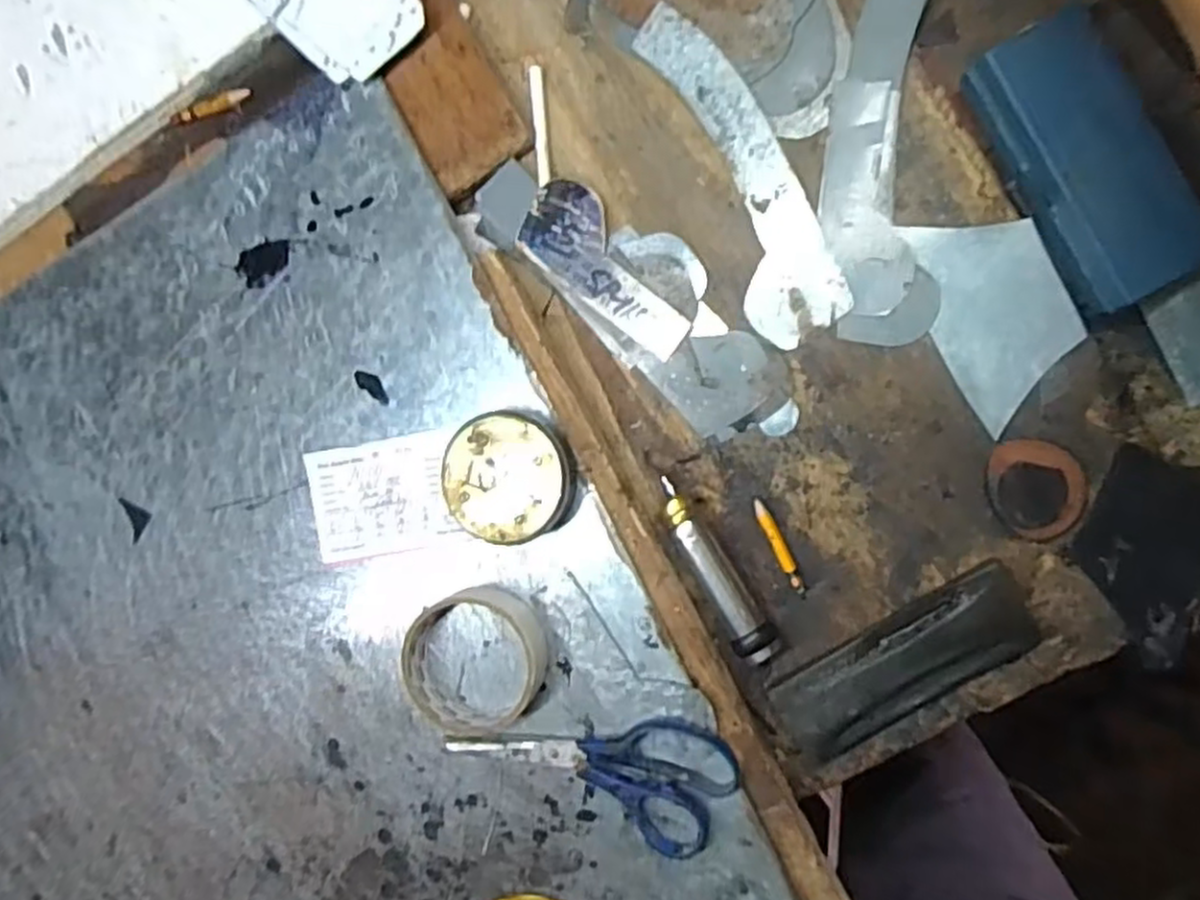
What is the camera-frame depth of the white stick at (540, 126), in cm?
47.8
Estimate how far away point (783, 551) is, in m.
0.459
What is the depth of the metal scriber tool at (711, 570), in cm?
46.1
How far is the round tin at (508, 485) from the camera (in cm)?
46.1
